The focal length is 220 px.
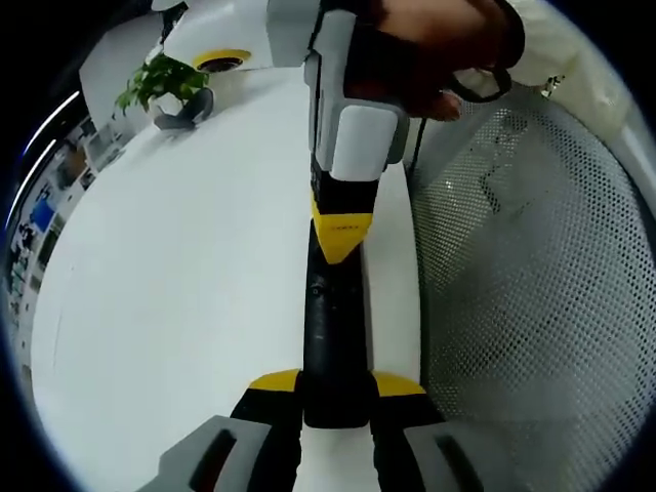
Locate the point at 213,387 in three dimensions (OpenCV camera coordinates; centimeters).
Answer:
(-8.8, 8.9, 11.5)

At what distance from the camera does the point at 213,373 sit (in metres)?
0.12

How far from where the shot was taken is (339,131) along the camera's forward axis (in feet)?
0.19

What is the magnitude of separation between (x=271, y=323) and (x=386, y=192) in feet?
0.52

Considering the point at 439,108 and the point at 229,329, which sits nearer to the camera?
the point at 439,108

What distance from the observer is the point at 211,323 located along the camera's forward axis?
5.49 inches

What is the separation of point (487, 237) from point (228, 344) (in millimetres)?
202

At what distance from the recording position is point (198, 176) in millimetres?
236

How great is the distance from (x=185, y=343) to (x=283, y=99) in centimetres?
49.4

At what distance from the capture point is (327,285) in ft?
0.46

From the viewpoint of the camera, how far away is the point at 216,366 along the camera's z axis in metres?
0.12

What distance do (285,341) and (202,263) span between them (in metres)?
0.10

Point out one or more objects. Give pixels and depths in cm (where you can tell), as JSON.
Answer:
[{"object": "black remote", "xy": [333, 328], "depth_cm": 11.8}, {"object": "white table", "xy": [185, 267], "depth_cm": 16.4}, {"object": "potted plant", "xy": [162, 82]}]

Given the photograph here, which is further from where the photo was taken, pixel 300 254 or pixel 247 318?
pixel 300 254

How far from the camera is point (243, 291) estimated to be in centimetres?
15.2

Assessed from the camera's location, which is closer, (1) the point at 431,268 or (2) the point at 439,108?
(2) the point at 439,108

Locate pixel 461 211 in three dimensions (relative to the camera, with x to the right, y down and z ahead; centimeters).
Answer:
(10.1, -4.1, 15.4)

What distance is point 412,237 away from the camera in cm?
17.4
